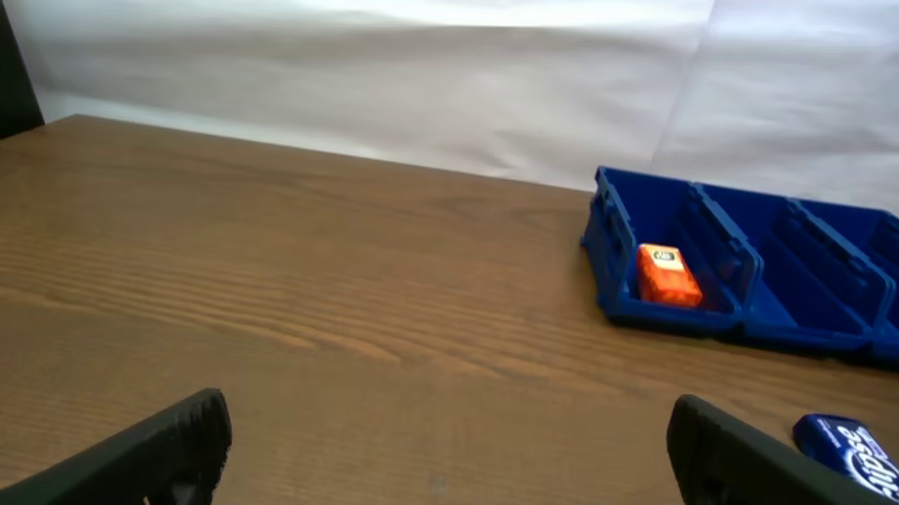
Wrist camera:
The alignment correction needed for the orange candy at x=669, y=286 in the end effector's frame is 6.7 inches to the right and 4.5 inches down.
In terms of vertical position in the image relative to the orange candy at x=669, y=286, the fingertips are further down.
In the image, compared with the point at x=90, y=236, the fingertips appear lower.
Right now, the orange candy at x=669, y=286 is 12.9 inches from the gripper tips.
